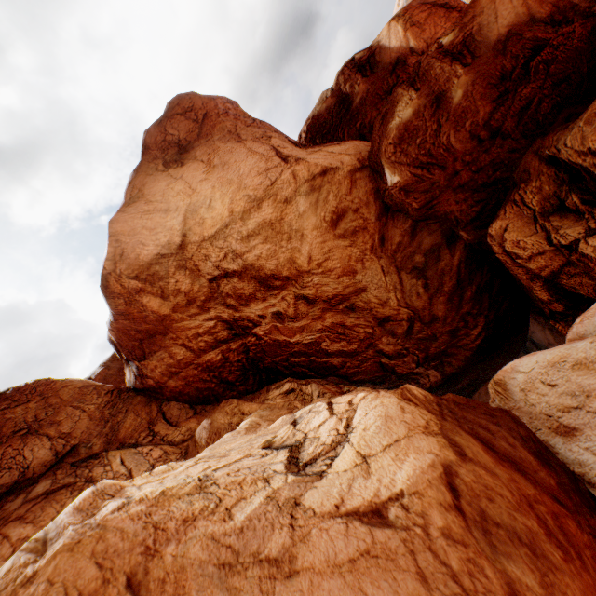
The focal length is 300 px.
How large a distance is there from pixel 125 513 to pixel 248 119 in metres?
21.9

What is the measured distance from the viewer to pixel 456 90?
38.9ft

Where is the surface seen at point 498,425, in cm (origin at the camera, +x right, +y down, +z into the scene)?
(440, 279, 654)

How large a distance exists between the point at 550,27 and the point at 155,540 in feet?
57.1

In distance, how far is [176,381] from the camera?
62.5ft

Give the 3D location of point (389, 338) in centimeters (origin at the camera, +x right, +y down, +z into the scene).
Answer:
(505, 223, 1639)

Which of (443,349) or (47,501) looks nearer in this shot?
(47,501)

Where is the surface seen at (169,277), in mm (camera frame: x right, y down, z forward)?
(-6624, -1028, 15305)

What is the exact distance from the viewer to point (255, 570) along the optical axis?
4.00 m

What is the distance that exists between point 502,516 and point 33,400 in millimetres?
25520

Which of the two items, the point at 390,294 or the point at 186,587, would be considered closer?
the point at 186,587

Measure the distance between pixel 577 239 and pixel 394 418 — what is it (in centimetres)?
806

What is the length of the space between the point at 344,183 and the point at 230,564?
1487 cm

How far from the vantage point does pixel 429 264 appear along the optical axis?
49.2 feet

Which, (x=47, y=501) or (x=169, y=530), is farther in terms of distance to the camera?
(x=47, y=501)

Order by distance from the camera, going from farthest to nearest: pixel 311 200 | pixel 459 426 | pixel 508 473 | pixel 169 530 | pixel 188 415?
pixel 188 415 > pixel 311 200 > pixel 459 426 > pixel 508 473 > pixel 169 530

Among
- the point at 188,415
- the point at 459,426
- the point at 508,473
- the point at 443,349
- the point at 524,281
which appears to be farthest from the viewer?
the point at 188,415

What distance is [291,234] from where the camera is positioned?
14.5 meters

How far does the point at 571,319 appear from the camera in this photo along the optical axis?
1177cm

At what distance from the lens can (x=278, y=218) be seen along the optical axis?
14492 millimetres

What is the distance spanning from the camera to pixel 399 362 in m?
17.6

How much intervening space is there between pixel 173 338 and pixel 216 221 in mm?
7558

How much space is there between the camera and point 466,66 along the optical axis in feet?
37.2
